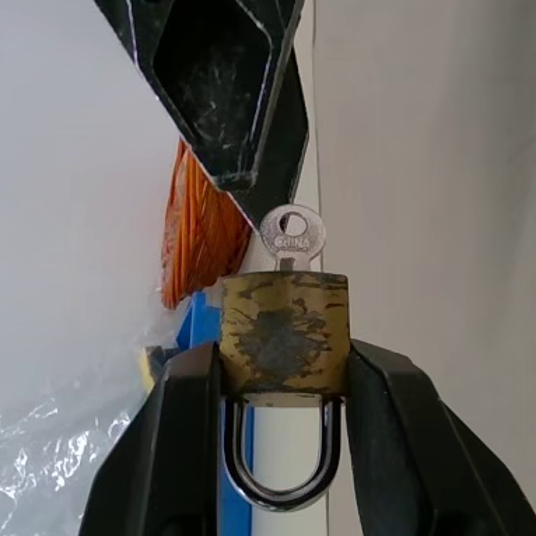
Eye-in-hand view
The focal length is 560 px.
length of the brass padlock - 6cm
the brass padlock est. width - 2cm
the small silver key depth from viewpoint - 10cm
